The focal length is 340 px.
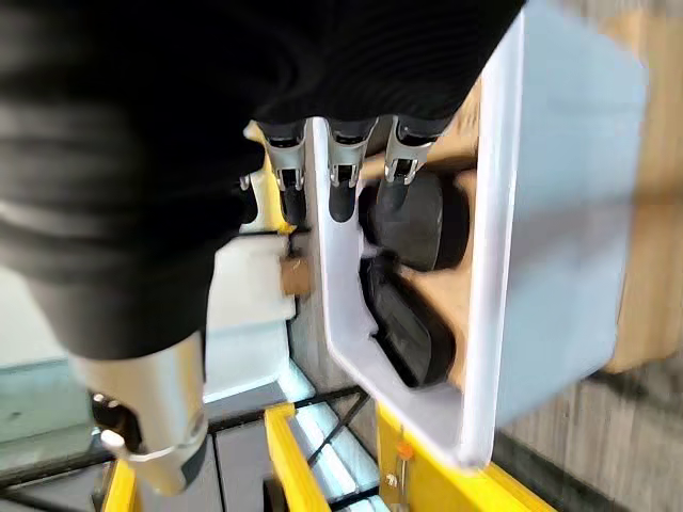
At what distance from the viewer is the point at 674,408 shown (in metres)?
0.47

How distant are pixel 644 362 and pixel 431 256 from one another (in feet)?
1.21

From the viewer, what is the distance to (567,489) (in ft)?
2.06

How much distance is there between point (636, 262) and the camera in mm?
460

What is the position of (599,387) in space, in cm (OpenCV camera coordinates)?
(45.5, 19.1, 55.8)

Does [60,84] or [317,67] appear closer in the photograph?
[60,84]

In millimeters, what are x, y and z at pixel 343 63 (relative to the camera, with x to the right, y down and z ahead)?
(3, -38, 61)

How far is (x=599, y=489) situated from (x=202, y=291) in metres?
0.80

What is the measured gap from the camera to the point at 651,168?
1.426ft

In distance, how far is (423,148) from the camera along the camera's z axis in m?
0.12

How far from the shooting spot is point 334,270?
0.59 m

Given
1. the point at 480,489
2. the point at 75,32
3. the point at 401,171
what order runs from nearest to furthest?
the point at 75,32, the point at 401,171, the point at 480,489

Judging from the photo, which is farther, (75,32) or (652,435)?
(652,435)

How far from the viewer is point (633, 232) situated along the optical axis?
0.44 metres

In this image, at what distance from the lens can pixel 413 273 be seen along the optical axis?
0.49 meters

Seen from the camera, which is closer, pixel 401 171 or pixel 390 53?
pixel 390 53

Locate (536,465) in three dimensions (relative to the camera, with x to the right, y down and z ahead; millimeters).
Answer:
(429, 392, 684)

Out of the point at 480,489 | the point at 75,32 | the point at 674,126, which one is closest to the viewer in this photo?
the point at 75,32

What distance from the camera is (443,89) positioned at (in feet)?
0.24

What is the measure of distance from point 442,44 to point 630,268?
0.56m

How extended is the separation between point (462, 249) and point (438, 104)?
362 millimetres

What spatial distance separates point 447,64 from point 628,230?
0.52 metres

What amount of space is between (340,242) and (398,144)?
1.489 feet
